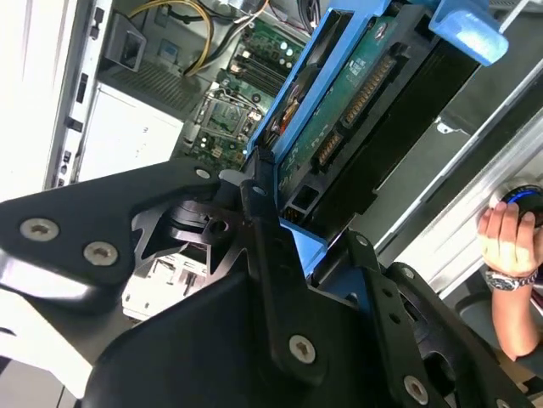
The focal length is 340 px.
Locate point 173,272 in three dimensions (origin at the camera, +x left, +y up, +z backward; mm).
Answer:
(171, -124, -597)

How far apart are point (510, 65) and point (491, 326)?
0.62 meters

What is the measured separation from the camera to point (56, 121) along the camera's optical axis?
0.940 ft

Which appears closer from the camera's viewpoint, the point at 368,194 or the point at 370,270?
the point at 370,270

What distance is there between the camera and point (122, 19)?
0.26 m

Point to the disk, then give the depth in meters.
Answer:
(355, 102), 0.111 meters

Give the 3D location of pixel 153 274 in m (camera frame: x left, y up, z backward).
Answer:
(0.212, -0.131, -0.610)

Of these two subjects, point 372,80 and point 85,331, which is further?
point 372,80

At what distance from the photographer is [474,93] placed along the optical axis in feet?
1.07

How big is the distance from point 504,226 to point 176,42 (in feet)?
1.67

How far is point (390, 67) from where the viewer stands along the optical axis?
0.10 m

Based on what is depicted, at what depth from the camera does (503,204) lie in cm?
48.9

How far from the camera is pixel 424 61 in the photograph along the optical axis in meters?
0.10

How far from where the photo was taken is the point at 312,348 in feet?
0.21

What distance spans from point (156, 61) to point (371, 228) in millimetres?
326

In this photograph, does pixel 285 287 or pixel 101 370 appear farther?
pixel 285 287

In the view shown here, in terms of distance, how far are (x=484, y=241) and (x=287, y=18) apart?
1.432 feet

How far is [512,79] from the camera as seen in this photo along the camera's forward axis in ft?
0.97
